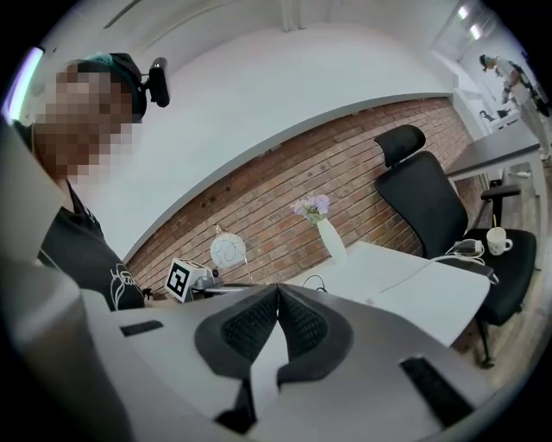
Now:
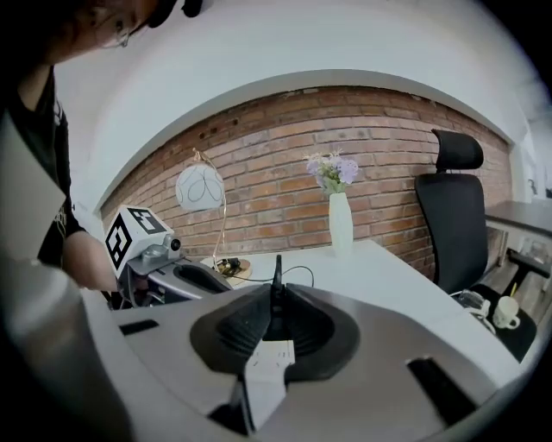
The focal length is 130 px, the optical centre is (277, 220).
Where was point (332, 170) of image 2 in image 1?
[312, 208]
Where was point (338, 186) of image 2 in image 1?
[320, 216]
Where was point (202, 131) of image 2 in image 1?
[202, 201]
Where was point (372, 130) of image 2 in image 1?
[330, 160]
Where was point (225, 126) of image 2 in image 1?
[221, 194]
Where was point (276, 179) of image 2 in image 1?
[274, 223]
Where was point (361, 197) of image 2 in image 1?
[340, 213]
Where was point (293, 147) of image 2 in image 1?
[278, 195]
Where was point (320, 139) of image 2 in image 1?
[295, 183]
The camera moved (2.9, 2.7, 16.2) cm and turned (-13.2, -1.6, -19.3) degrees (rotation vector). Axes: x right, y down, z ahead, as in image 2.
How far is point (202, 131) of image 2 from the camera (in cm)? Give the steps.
Match in image 1: (202, 201)
Lens distortion: too large to triangulate
Depth ~ 55.2 cm
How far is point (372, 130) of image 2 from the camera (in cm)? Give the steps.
Match in image 1: (330, 160)
Lens distortion: too large to triangulate
Depth ~ 42.7 cm
